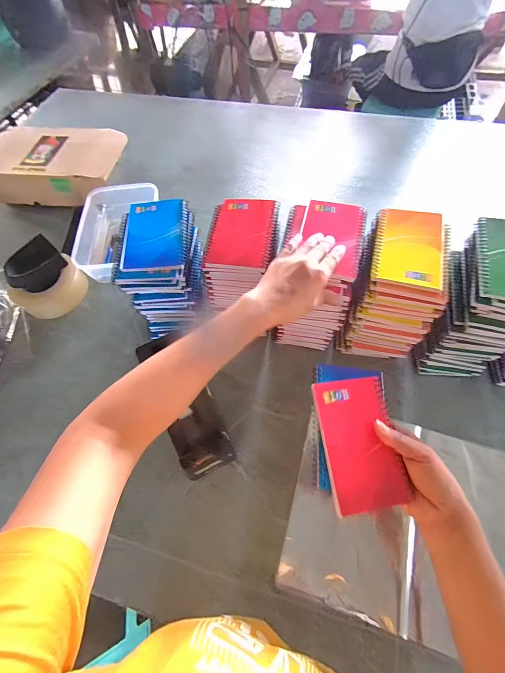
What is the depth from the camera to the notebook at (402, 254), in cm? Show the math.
Edge pixels: (407, 210), (408, 285)
True size parallel to the image plane ≈ 9.6 cm
Size in the image = sqrt((408 - 407)^2 + (285 - 210)^2) = 75 px
Focal length ≈ 300 px
Distance from the camera = focal length * true size / size in the image = 300 * 9.6 / 75 = 38.4 cm
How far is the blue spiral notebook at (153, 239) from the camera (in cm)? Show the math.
Edge pixels: (153, 202), (153, 270)
True size parallel to the image plane ≈ 9.8 cm
Size in the image = 270 - 202 = 68 px
Distance from the camera = focal length * true size / size in the image = 300 * 9.8 / 68 = 43.2 cm
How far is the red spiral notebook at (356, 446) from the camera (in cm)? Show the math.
Edge pixels: (350, 378), (377, 512)
True size parallel to the image plane ≈ 14.3 cm
Size in the image = sqrt((377 - 350)^2 + (512 - 378)^2) = 137 px
Distance from the camera = focal length * true size / size in the image = 300 * 14.3 / 137 = 31.3 cm
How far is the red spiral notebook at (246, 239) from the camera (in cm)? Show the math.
Edge pixels: (209, 235), (273, 235)
True size parallel to the image plane ≈ 9.3 cm
Size in the image = 273 - 209 = 64 px
Distance from the camera = focal length * true size / size in the image = 300 * 9.3 / 64 = 43.6 cm
